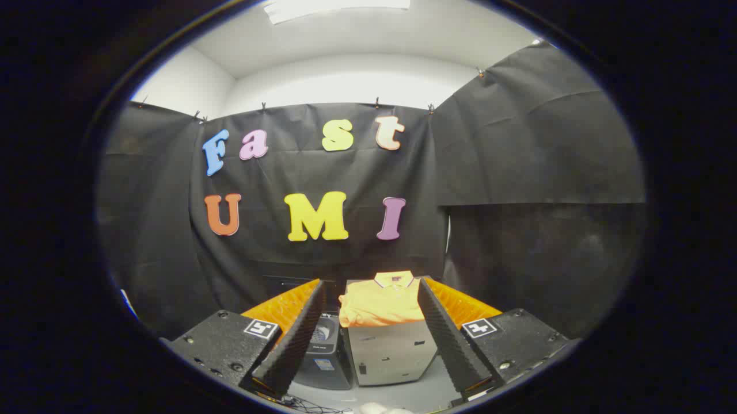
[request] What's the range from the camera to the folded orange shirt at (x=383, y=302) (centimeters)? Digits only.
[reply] 55.9
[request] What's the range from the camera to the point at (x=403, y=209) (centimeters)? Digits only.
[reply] 111.3
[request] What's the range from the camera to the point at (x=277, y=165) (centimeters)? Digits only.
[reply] 96.8
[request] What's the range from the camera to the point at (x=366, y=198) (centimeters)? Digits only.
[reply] 107.3
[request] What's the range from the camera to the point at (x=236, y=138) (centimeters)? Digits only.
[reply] 90.6
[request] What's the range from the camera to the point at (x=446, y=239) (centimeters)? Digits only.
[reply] 105.1
